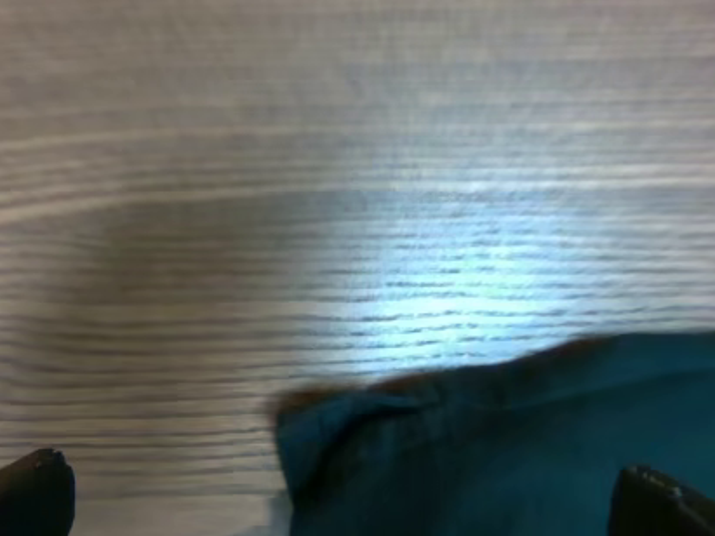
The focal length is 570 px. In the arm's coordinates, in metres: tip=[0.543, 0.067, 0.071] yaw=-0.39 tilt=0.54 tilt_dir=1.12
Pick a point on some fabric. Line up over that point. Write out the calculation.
Fabric: at (451, 474)
Going straight down, the gripper lands at: (333, 417)
Error right in the image ~ 0.036 m
Error up in the image ~ -0.017 m
Image right, in the arm's axes = (cos(yaw), sin(yaw)) = (cos(-0.39), sin(-0.39)) = (0.925, -0.380)
Image up, in the arm's axes = (-sin(yaw), cos(yaw)) = (0.380, 0.925)
Move = error right * image right + error up * image up = 0.036 * (0.925, -0.380) + (-0.017) * (0.380, 0.925) = (0.027, -0.029) m
Goal = tip + move = (0.543, 0.067) + (0.027, -0.029) = (0.570, 0.038) m
Length of the move = sqrt(0.027**2 + (-0.029)**2) = 0.040 m
Lined up to begin with (within 0.02 m)? 0.040 >= 0.02, so no
